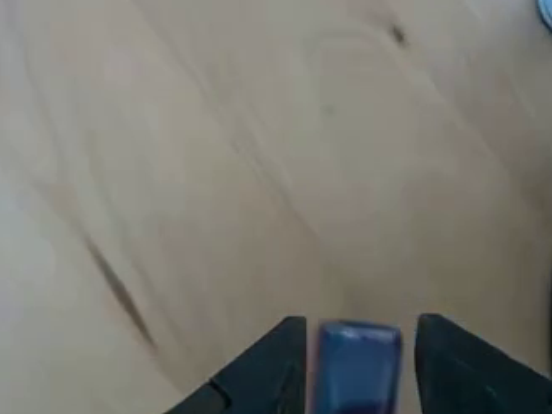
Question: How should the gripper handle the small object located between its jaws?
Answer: Grasp it gently by its sides.

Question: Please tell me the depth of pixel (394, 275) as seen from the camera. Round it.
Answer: 13 centimeters

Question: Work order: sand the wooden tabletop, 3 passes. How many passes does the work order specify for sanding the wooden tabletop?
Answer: The work order specifies 3 passes.

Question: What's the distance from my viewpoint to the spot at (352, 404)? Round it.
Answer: 9 centimeters

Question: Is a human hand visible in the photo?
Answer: No, a human hand is not visible in the photo.

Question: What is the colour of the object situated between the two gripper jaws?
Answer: The object between the gripper jaws is blue.

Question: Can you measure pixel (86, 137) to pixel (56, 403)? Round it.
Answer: 6 centimeters

